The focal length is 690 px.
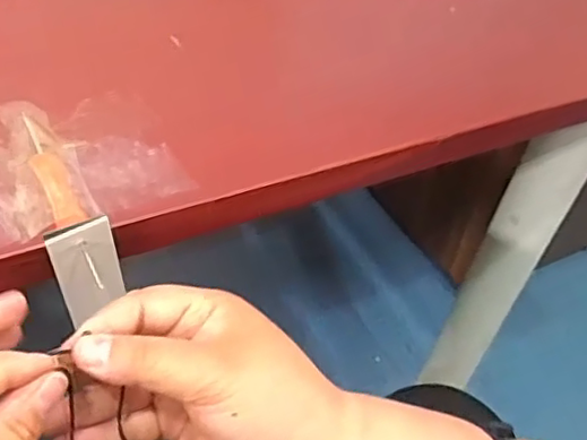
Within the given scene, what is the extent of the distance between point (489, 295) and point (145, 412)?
55.4 cm

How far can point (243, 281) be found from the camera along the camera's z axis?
1.321m

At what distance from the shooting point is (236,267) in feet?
4.400

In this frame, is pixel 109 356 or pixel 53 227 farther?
pixel 53 227

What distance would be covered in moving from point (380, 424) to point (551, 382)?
1103mm

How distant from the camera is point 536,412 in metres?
1.290

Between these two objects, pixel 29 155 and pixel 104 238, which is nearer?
pixel 104 238

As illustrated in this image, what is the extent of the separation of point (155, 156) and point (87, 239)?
7.9 cm

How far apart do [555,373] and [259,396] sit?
1.169 meters

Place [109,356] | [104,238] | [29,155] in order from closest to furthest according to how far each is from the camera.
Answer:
[109,356]
[104,238]
[29,155]

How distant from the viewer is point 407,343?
1.258 meters

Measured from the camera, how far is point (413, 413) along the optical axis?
1.107 ft

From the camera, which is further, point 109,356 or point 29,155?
point 29,155

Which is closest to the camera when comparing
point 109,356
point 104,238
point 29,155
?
point 109,356

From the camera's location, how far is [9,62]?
447 millimetres

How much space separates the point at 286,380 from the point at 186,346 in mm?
46

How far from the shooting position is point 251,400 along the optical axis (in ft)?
0.922

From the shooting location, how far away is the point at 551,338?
4.344ft

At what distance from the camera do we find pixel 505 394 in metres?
1.282

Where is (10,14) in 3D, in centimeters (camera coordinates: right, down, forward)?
(-20.9, -15.2, 50.1)

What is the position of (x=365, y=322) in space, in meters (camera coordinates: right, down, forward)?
(0.132, 0.191, 1.300)

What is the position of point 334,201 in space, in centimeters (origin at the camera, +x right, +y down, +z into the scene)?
(8.3, -3.8, 147.1)
